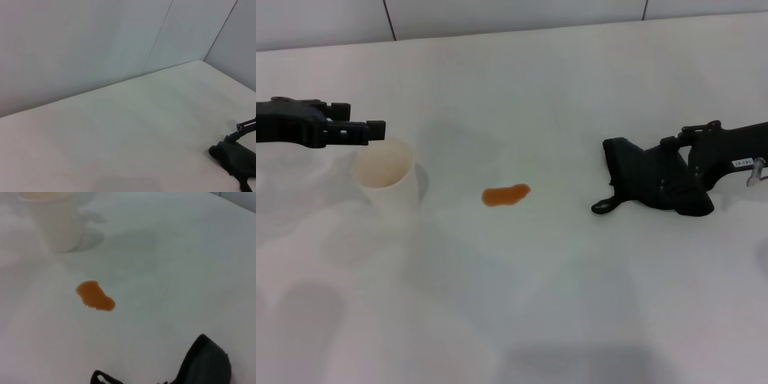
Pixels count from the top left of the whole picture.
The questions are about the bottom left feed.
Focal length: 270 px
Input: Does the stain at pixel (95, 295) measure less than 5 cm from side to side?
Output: yes
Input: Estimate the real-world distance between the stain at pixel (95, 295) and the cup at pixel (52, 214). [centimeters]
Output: 12.0
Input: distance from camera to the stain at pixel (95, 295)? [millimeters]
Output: 316
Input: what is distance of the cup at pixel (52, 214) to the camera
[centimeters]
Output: 34.5
